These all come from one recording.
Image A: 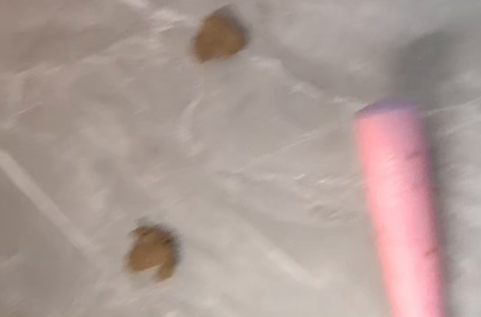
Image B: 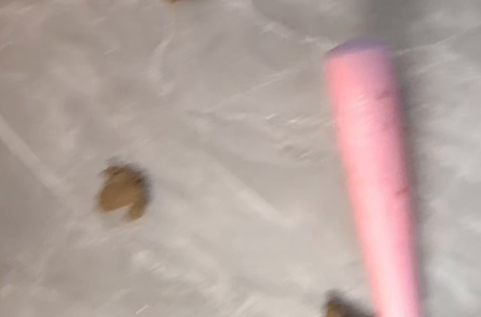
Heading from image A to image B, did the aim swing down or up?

Down

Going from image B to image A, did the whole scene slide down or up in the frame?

Down

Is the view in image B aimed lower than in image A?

Yes

